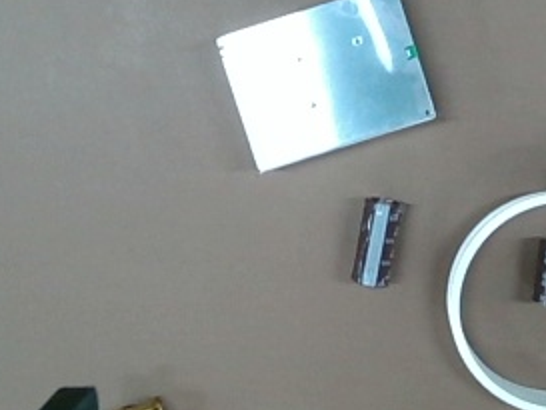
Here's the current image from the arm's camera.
> Range to the point at 137,265? Roughly is fine. Reply in plain English.
In this image, the depth of the point at 137,265 is roughly 61 cm.
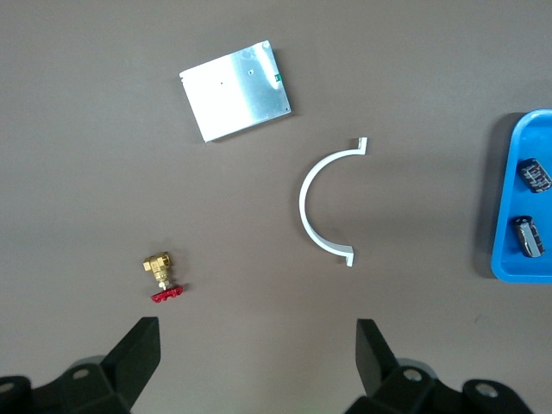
> Range to the point at 12,114? Roughly is fine. Reply in plain English.
In this image, the depth of the point at 12,114 is roughly 50 cm.
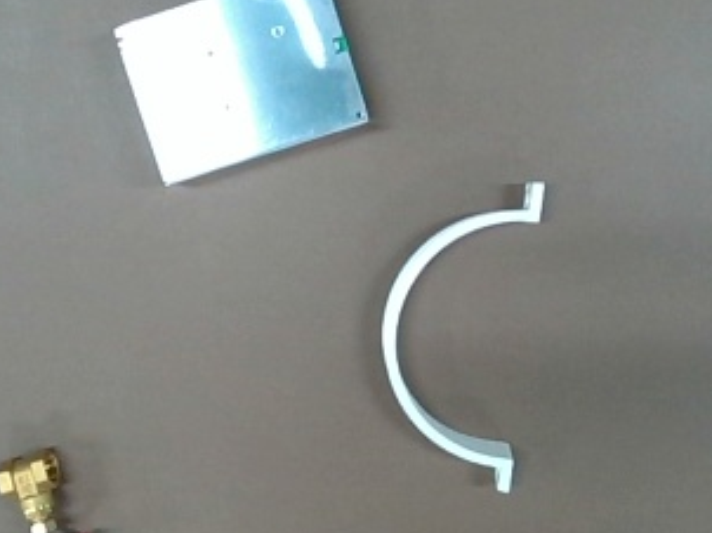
> Range to the point at 595,60? Roughly is fine. Reply in plain English.
In this image, the depth of the point at 595,60 is roughly 59 cm.
